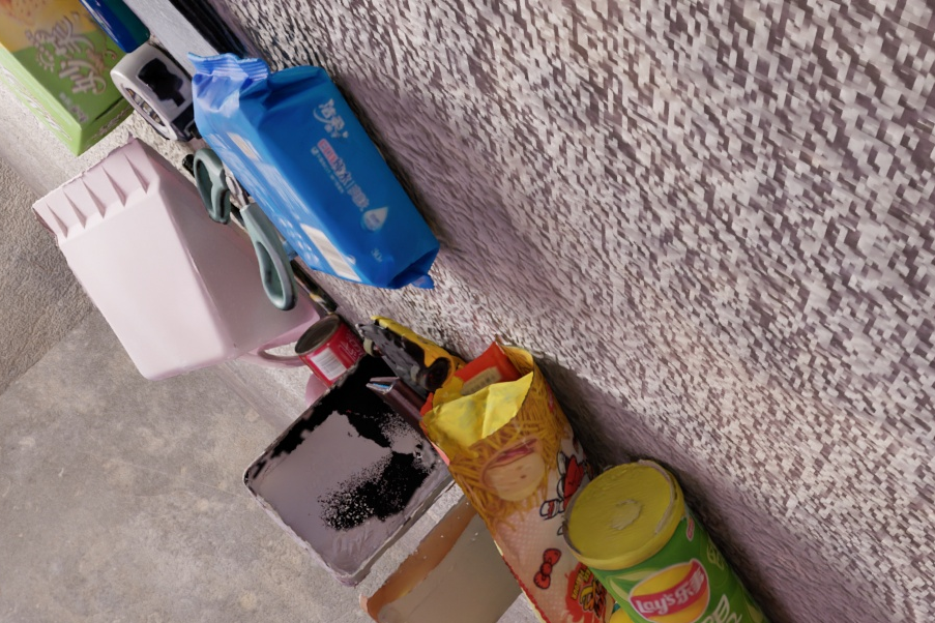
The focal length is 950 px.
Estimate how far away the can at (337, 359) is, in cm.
90.8
